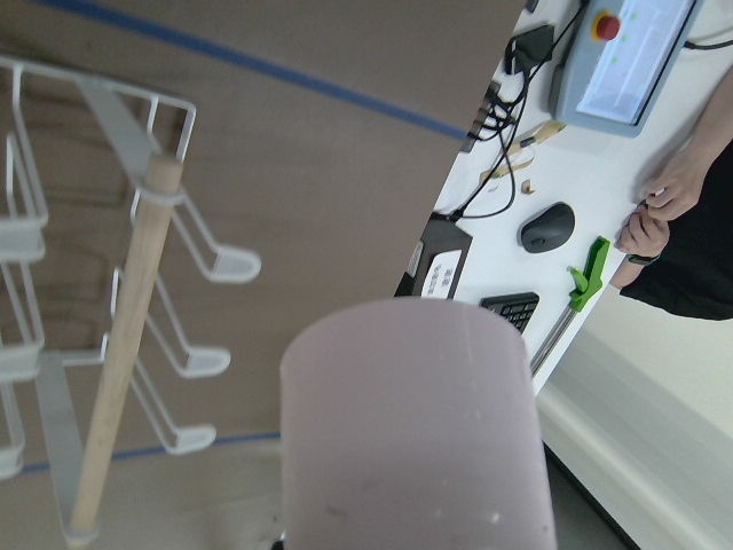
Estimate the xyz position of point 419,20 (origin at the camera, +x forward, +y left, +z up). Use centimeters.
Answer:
(43.8, -4.3, 20.9)

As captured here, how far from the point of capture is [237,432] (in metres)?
0.59

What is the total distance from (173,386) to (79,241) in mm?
183

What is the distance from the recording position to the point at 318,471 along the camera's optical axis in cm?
12.3

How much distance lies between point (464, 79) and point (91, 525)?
0.45 m

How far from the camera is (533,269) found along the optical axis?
3.058 ft

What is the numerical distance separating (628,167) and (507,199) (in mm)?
283

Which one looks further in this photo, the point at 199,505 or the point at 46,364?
the point at 199,505

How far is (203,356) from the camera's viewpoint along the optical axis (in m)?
0.29

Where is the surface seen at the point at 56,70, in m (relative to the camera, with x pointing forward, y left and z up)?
(0.319, 0.188, 0.123)

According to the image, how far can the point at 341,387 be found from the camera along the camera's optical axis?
0.12 meters

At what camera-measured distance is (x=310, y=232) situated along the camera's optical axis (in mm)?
496

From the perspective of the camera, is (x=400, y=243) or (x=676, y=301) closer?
(x=400, y=243)

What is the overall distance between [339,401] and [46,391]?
349 mm

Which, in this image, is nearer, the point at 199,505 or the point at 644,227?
the point at 199,505

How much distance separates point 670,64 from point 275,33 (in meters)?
0.66

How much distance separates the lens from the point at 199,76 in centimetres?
37.0

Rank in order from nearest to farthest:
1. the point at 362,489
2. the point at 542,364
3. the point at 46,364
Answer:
the point at 362,489
the point at 46,364
the point at 542,364

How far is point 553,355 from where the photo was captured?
1.15 meters

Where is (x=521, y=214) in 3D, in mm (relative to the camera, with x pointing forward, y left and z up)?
(826, -240, 91)

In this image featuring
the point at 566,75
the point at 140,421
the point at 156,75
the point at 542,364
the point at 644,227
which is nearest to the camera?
the point at 156,75

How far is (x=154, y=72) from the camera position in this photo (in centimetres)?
35.3

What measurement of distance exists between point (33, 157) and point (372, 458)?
0.33 metres
